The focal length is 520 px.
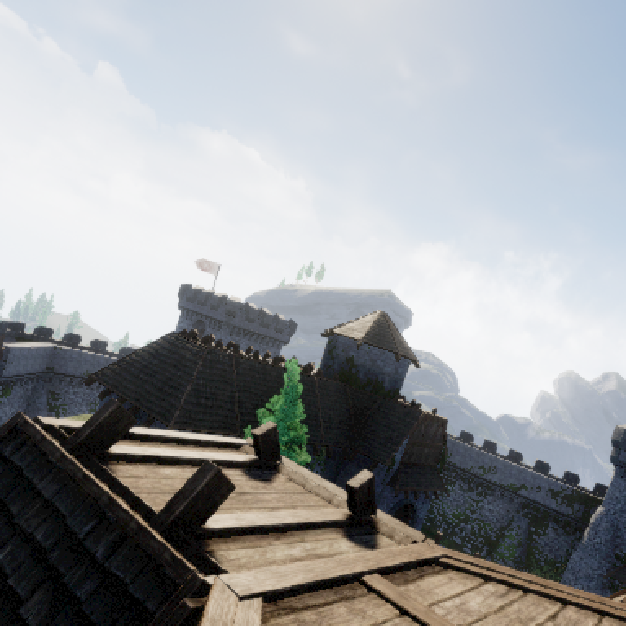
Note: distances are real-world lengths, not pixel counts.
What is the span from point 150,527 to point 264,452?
2.75m

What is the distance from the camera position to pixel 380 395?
3112cm

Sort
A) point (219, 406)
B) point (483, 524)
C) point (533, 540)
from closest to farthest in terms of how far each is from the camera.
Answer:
point (219, 406) < point (533, 540) < point (483, 524)

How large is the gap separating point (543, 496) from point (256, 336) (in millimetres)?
37206

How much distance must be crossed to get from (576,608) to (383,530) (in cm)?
198

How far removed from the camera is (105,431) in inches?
183

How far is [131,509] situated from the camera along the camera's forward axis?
12.4 feet

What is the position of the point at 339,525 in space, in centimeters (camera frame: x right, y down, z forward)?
(26, 207, 481)

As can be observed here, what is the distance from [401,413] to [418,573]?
83.1 ft

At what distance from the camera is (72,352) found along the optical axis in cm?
5312

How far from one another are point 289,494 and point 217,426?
55.6ft

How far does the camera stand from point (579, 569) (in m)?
40.3

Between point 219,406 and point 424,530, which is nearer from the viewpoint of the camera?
point 219,406

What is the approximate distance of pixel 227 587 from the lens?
288cm

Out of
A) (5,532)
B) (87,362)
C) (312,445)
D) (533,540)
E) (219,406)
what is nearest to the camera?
(5,532)

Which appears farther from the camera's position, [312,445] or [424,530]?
[424,530]

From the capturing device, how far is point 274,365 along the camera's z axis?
25.9 metres

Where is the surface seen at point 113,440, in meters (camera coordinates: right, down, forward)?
(-1.83, 1.20, 4.73)

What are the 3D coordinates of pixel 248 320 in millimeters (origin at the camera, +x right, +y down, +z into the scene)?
(-7628, 1285, 63271)

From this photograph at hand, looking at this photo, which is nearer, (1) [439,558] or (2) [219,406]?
(1) [439,558]

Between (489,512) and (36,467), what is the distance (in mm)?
53744

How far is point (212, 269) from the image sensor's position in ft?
218

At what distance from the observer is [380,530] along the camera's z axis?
16.6 feet
